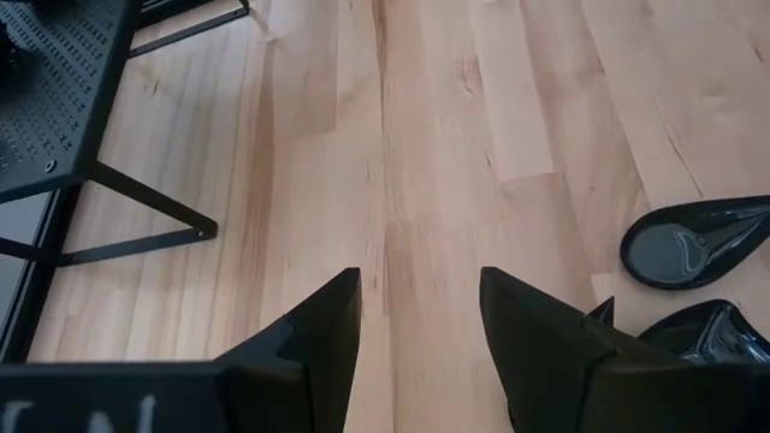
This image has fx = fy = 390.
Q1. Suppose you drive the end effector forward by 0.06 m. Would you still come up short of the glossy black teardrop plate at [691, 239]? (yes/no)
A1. yes

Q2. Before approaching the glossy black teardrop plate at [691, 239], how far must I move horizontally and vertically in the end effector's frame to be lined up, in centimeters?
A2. 17.1 cm right / 3.4 cm down

